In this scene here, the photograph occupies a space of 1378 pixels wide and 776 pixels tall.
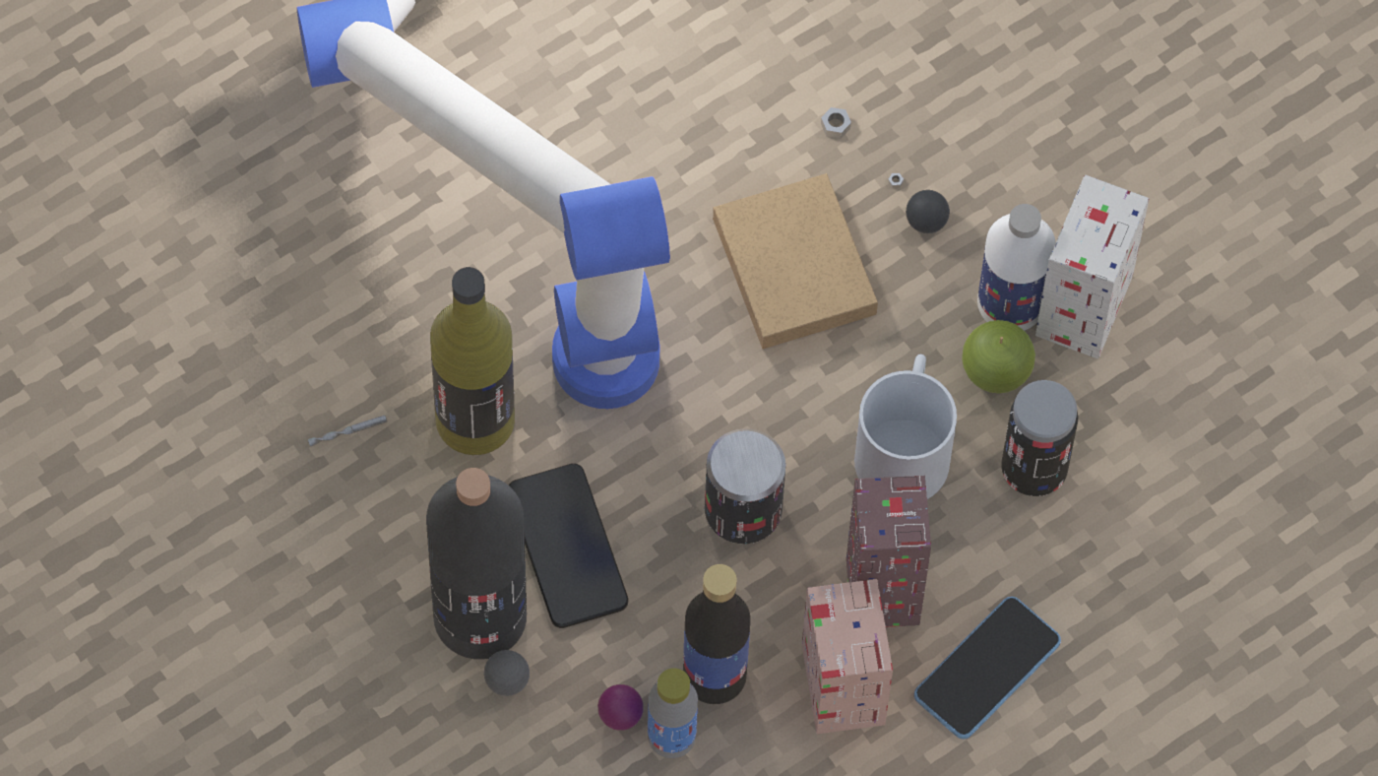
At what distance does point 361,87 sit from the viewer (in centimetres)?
503.0

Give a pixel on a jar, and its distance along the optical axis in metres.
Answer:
[1039, 438], 4.896 metres

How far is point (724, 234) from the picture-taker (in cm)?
509.6

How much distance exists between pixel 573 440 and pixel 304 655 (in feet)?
1.096

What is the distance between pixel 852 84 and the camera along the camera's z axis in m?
5.199

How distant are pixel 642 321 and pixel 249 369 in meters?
0.397

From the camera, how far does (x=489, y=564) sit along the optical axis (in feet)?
15.539

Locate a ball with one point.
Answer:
(927, 211)

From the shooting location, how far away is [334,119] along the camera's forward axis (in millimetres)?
5173

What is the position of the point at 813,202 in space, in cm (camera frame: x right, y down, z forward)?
(12.1, -18.0, 511.3)

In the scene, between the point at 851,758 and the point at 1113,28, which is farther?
the point at 1113,28

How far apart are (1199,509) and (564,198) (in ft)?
2.390

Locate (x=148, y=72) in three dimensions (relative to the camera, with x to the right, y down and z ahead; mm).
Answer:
(-533, -311, 5192)

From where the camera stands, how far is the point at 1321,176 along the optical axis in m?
5.165

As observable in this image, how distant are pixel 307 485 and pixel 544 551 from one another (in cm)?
23.7

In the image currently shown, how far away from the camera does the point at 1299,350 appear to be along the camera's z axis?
16.686 ft

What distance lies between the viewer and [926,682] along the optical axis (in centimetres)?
492.7
